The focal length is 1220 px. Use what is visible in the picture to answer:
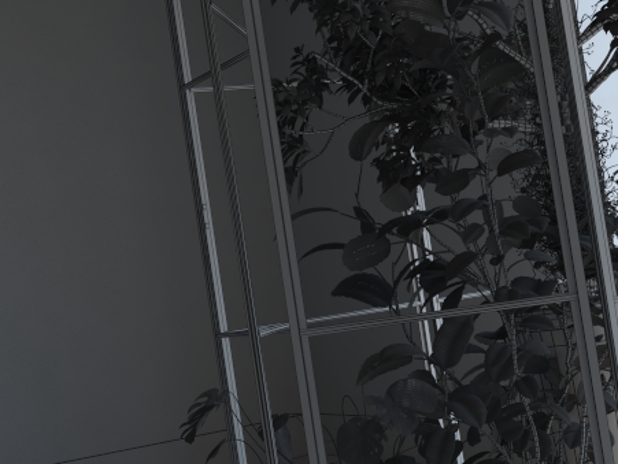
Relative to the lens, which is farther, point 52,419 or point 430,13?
point 52,419

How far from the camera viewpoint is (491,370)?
407cm

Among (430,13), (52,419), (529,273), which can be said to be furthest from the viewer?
(52,419)

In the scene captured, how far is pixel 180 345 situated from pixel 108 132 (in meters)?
1.68

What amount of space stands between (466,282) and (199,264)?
5.17 meters

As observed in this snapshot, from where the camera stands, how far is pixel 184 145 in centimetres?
924

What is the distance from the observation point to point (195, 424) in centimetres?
409

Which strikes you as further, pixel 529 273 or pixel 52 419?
pixel 52 419

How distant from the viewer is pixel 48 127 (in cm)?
872

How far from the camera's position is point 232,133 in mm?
9458

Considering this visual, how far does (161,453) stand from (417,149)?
209 inches

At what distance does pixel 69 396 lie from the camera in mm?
8564

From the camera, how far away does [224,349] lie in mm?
5430

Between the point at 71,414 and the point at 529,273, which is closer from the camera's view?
the point at 529,273

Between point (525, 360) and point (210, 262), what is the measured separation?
1.75 meters

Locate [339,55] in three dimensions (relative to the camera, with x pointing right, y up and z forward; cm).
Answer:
(11, 64, 443)

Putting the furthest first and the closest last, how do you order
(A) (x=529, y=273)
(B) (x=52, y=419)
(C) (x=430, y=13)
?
(B) (x=52, y=419) → (A) (x=529, y=273) → (C) (x=430, y=13)

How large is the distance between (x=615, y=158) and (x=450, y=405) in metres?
3.59

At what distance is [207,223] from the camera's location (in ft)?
17.9

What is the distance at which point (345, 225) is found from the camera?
8769mm

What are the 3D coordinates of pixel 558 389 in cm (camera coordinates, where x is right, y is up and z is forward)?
(89, -56, 439)

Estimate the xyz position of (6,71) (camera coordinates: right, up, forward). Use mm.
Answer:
(-2171, 1150, 8609)

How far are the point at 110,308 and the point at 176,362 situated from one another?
0.65 meters
